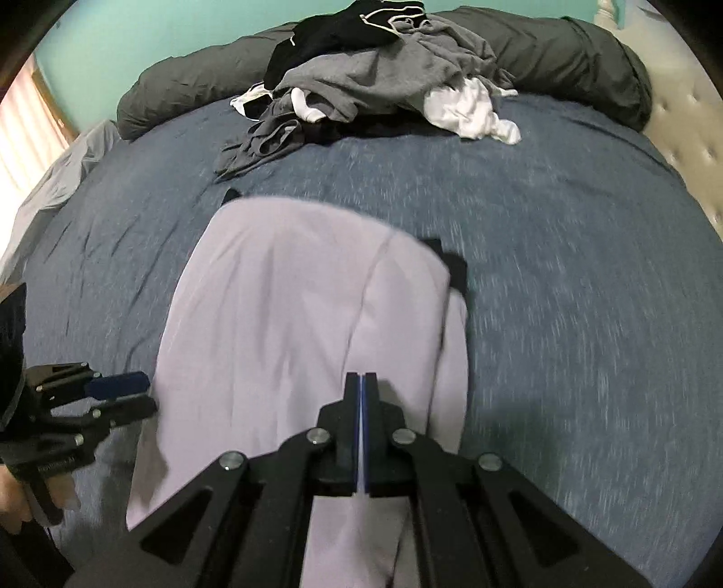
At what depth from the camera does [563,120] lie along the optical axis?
0.32 meters

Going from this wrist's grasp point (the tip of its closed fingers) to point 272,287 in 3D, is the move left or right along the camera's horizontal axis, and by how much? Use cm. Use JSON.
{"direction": "left", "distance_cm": 5.5}

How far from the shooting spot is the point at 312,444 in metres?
0.07

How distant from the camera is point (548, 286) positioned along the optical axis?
20.1cm

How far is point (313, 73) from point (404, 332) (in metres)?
0.38

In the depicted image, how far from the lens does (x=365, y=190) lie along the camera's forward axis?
0.927 ft

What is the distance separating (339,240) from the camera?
6.42 inches

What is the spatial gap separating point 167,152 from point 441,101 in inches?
22.68

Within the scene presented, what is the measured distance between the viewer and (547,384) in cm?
16.5

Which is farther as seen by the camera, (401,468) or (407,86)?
(407,86)

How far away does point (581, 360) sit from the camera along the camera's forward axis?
16.6cm

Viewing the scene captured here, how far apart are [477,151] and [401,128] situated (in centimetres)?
11.1

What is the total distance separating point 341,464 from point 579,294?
24.3 centimetres

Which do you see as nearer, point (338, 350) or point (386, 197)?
point (338, 350)

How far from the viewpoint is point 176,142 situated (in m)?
0.45

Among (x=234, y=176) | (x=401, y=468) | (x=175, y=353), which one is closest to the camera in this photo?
(x=401, y=468)

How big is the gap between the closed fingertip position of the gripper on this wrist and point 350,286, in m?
0.05

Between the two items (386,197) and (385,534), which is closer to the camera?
(385,534)

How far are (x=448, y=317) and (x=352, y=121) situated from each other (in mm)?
327

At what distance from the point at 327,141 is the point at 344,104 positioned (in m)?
0.07

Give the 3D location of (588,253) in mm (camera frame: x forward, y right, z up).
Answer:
(207, 232, 56)

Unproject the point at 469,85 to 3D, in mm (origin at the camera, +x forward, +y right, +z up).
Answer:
(273, 155, 315)

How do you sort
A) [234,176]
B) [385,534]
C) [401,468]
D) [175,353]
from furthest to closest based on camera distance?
1. [234,176]
2. [175,353]
3. [385,534]
4. [401,468]

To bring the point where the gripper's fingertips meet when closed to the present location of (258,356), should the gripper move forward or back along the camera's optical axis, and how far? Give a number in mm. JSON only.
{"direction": "forward", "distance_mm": 25}

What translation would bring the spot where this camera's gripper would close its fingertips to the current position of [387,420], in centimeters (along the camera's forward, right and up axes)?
(-4.3, 0.8, 0.0)

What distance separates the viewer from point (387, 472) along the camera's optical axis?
0.07 metres

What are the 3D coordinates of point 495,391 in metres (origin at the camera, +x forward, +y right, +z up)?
(0.172, 0.095, -0.058)
